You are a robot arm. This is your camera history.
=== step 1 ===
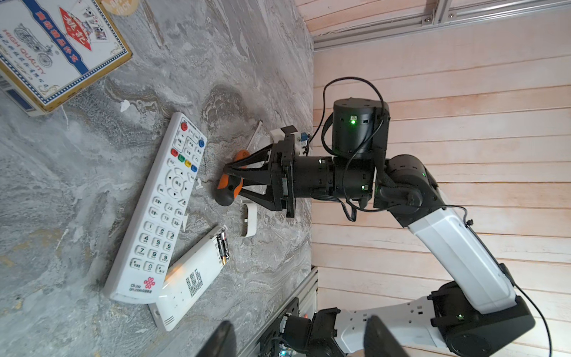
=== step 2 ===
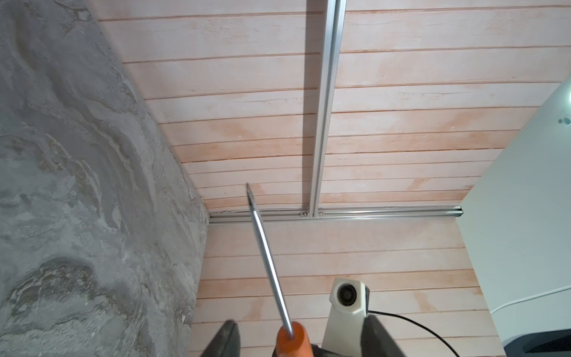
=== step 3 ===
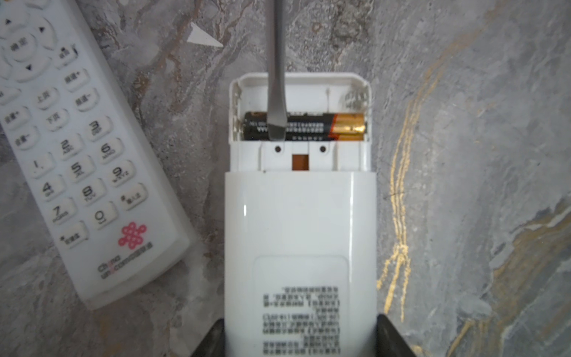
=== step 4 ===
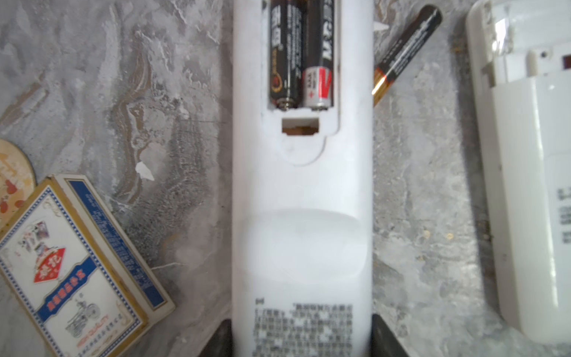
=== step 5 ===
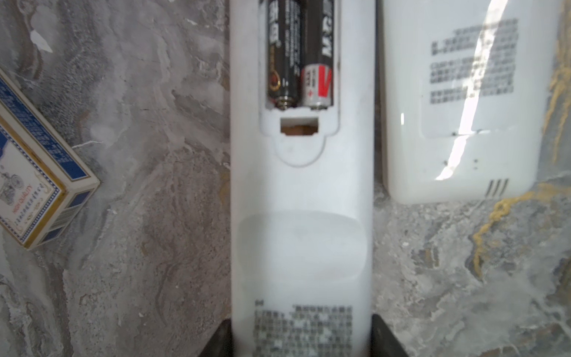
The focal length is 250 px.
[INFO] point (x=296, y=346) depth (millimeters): 77
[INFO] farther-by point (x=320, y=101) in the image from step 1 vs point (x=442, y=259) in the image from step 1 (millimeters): 557
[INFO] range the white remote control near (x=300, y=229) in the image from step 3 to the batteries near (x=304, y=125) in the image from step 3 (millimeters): 35
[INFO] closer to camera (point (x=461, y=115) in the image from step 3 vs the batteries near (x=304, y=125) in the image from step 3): batteries near (x=304, y=125) in the image from step 3
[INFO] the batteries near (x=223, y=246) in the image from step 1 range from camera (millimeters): 357
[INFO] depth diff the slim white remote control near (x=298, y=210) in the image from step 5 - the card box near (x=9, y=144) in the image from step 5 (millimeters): -59
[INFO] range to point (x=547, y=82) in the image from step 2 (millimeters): 558
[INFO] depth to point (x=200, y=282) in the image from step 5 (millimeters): 154
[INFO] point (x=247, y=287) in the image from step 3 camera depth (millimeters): 82
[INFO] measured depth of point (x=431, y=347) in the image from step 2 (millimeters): 703
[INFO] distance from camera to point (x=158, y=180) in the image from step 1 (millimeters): 252
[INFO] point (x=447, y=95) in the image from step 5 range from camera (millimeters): 84
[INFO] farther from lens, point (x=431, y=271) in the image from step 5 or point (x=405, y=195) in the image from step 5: point (x=431, y=271) in the image from step 5
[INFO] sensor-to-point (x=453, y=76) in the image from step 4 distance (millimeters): 107
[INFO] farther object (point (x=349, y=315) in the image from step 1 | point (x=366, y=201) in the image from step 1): point (x=349, y=315) in the image from step 1
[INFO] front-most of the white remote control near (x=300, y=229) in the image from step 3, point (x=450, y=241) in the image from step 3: white remote control near (x=300, y=229) in the image from step 3
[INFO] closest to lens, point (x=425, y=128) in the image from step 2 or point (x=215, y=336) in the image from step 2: point (x=215, y=336) in the image from step 2
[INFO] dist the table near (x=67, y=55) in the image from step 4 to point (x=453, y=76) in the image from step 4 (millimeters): 207
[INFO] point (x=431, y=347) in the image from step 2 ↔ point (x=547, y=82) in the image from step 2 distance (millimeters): 723
